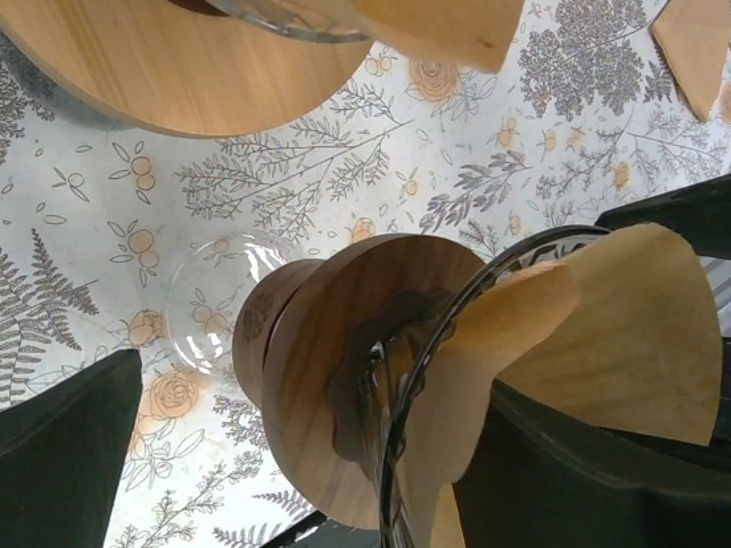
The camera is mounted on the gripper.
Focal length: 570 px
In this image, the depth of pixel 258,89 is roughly 5.9 in.
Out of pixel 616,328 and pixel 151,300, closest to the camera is pixel 616,328.
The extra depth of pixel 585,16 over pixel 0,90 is 8.5 in.
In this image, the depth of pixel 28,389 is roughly 9.8 in.
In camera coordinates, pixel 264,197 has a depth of 12.2 in.
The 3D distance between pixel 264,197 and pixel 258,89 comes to 6.3 in.
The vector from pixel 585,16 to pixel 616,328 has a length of 14.7 in.
